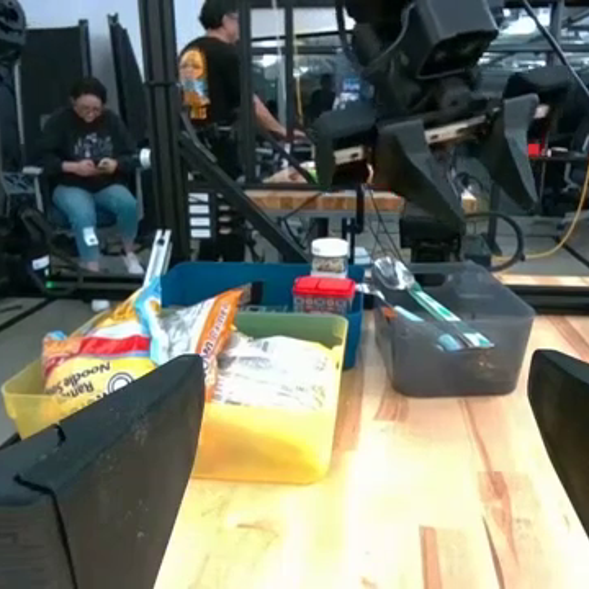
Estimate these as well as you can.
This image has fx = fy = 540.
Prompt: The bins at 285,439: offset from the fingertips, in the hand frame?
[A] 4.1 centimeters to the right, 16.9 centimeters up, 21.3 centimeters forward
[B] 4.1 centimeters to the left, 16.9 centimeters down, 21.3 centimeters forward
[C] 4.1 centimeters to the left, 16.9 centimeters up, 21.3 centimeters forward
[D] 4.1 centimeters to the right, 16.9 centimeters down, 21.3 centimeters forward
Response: [B]

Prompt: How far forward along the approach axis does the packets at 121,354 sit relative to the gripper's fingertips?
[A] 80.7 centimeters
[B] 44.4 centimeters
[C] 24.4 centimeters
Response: [C]

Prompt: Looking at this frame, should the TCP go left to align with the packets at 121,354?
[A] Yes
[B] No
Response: [A]

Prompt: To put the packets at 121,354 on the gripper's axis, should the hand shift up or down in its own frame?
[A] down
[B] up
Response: [A]

